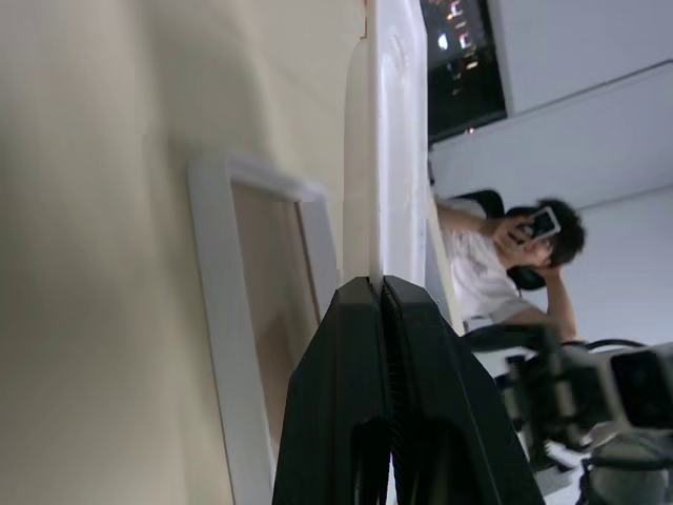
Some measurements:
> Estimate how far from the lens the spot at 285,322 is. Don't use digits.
two hundred thirteen millimetres
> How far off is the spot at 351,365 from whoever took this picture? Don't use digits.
sixty-four millimetres
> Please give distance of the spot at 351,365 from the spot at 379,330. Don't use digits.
ten millimetres
